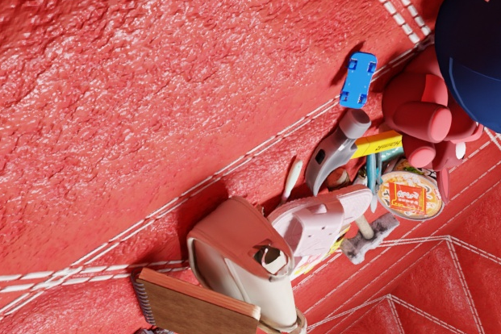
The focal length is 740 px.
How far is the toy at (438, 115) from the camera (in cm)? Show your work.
Edge pixels: (383, 91), (449, 199)
Physical size across the line of sight ≈ 17.7 cm
Apparent size = √((449 − 383)² + (199 − 91)²) = 127 px
Distance from the camera = focal length × physical size ÷ apparent size = 740 × 17.7 ÷ 127 = 103.1 cm
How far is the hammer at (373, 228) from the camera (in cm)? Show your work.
Edge pixels: (360, 174), (333, 252)
Physical size across the line of sight ≈ 14.6 cm
Apparent size = √((360 − 333)² + (252 − 174)²) = 83 px
Distance from the camera = focal length × physical size ÷ apparent size = 740 × 14.6 ÷ 83 = 130.2 cm
